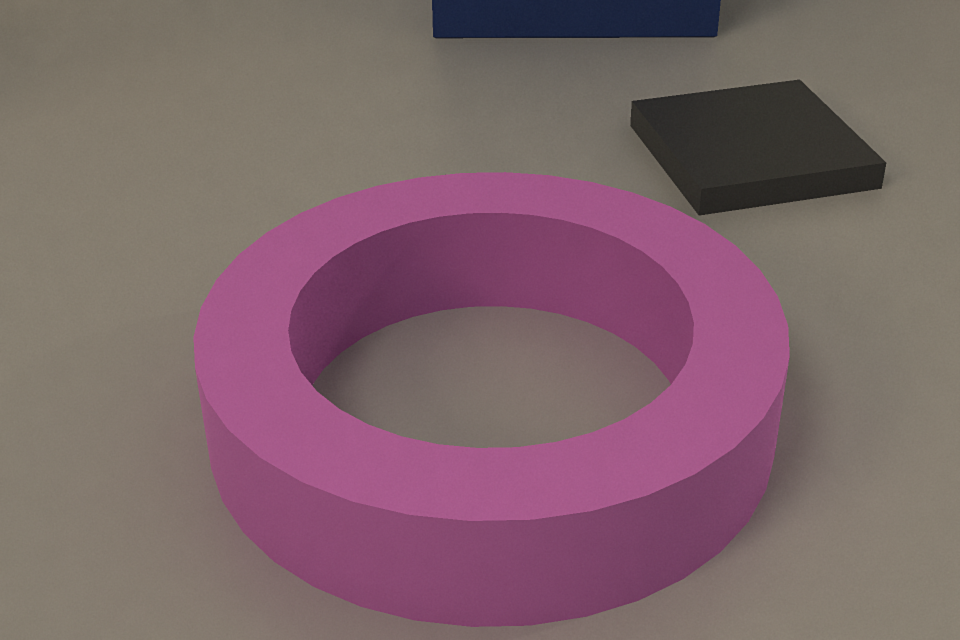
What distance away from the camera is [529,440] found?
268 mm

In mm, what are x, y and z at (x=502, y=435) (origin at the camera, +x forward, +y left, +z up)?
(269, -4, -23)

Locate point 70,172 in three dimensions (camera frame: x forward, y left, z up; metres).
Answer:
(0.356, 0.106, 0.038)

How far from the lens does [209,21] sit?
1.425 feet

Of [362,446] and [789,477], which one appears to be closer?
[362,446]

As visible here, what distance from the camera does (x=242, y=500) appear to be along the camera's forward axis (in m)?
0.241

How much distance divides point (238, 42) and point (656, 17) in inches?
5.01

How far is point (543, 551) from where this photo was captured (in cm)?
22.0

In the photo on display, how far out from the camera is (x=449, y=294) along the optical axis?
11.88 inches

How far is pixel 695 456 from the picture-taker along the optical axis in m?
0.227

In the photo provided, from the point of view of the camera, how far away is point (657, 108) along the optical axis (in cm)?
36.6

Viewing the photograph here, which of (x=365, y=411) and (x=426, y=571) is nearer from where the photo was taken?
(x=426, y=571)

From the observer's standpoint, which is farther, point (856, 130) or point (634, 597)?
point (856, 130)

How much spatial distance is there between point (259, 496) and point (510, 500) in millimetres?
45

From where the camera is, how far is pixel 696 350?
0.251m

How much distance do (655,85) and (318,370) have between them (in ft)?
0.521

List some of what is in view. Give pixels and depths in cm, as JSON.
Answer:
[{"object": "tile", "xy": [755, 146], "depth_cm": 34.9}]

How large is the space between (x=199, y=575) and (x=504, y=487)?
58 millimetres
